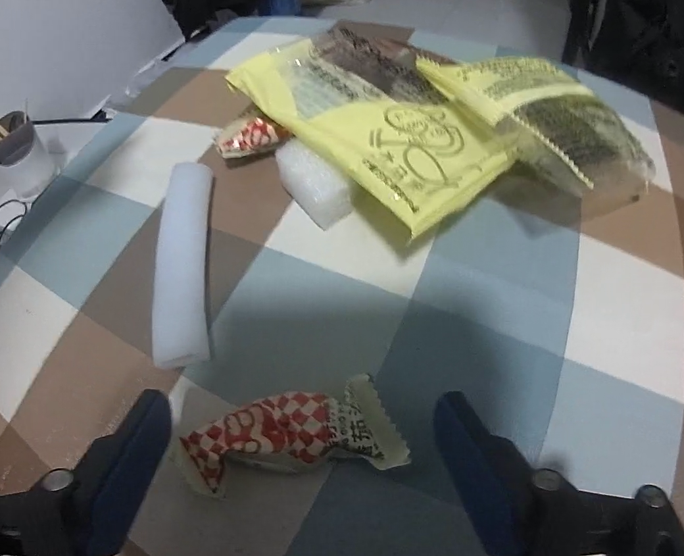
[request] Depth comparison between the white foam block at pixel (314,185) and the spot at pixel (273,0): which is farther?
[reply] spot at pixel (273,0)
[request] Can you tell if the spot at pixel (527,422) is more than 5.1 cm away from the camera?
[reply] yes
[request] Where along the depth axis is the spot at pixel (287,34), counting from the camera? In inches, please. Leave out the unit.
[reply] 10.7
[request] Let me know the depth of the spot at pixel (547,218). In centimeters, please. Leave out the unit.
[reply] 16.4
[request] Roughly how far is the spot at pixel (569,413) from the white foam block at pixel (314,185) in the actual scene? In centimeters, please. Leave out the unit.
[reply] 12.5
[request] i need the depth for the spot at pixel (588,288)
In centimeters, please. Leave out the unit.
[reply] 14.4
